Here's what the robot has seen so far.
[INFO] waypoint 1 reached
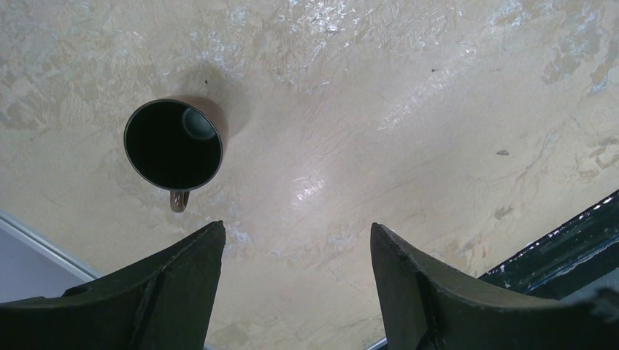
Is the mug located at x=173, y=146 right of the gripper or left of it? Left!
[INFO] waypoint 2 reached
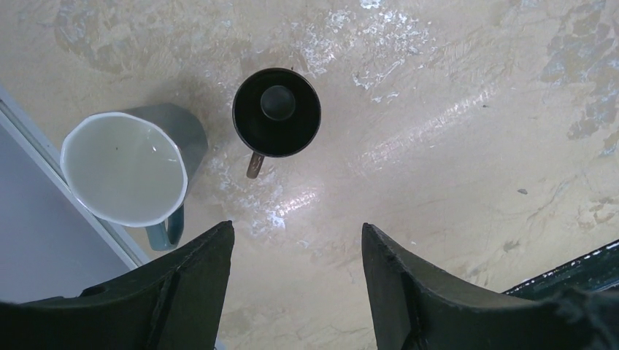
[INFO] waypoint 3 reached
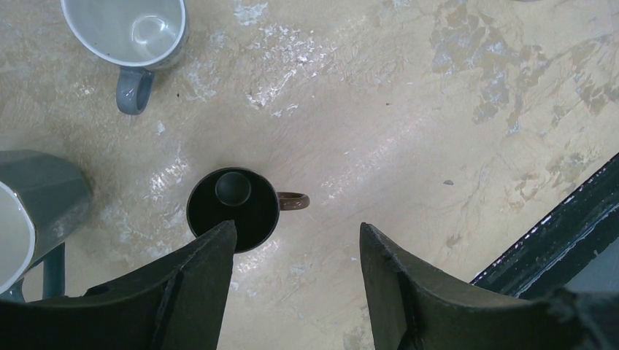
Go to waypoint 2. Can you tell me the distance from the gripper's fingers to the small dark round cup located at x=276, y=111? I estimate 7.4 in.
